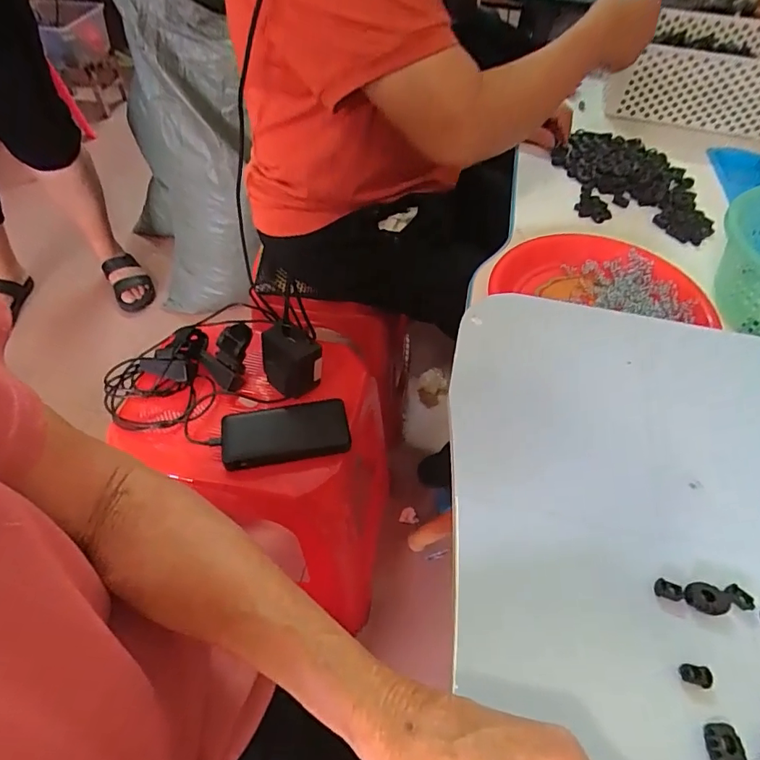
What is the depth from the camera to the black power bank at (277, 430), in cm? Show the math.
Opposite edges: (220, 443), (348, 424)
Real size across the line of sight ≈ 16.3 cm
Apparent size = √((348 − 220)² + (443 − 424)²) = 129 px
Focal length ≈ 490 px
Depth = focal length × real size ÷ apparent size = 490 × 16.3 ÷ 129 = 61.9 cm
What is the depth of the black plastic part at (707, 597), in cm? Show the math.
Opposite edges: (684, 590), (730, 607)
Real size across the line of sight ≈ 2.9 cm
Apparent size = √((730 − 684)² + (607 − 590)²) = 49 px
Depth = focal length × real size ÷ apparent size = 490 × 2.9 ÷ 49 = 29.0 cm
